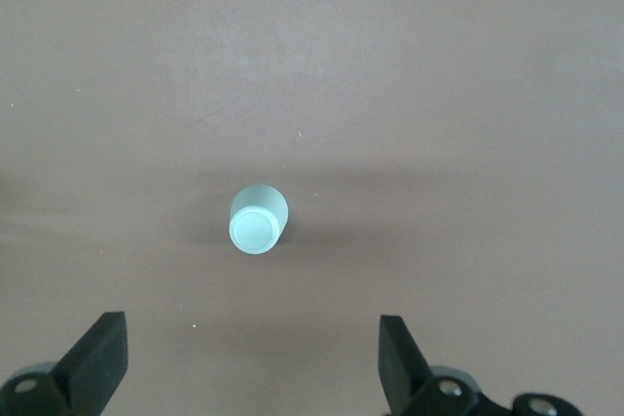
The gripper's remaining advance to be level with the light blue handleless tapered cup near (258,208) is 30.8 centimetres.
